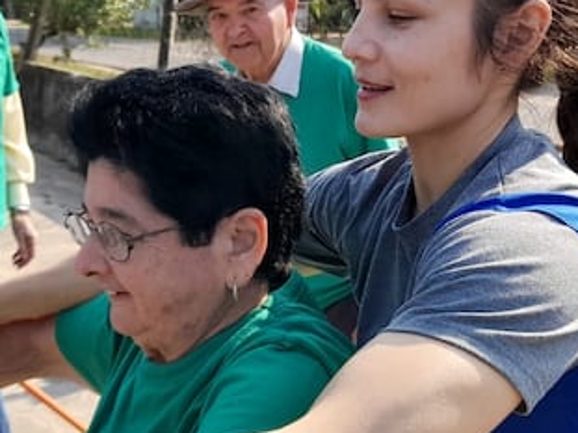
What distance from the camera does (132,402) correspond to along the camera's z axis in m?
1.41

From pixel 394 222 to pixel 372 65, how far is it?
26cm

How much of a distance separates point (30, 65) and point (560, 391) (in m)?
11.3

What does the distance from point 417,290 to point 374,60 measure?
39cm

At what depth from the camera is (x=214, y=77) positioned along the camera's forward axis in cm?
136

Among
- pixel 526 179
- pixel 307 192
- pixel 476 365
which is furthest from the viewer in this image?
pixel 307 192

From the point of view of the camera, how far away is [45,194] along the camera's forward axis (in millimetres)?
8979

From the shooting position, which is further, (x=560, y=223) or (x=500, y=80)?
(x=500, y=80)

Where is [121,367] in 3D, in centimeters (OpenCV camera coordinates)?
(-26, 23, 152)

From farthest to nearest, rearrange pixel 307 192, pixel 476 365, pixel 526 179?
pixel 307 192
pixel 526 179
pixel 476 365

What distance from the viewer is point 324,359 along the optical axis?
127 centimetres

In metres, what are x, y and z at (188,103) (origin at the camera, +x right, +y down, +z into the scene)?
(-0.13, -0.15, 1.30)

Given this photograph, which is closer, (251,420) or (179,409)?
(251,420)

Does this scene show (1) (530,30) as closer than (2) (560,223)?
No

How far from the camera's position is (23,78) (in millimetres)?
11783

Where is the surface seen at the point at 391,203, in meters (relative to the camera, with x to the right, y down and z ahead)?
(0.16, -0.02, 1.54)

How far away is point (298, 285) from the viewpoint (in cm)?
148

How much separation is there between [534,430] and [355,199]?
1.94 feet

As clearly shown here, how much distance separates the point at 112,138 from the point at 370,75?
35 cm

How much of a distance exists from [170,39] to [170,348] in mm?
9429

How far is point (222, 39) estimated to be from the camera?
123 inches

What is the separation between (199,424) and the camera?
1.18 meters

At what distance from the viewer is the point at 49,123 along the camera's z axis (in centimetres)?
1097
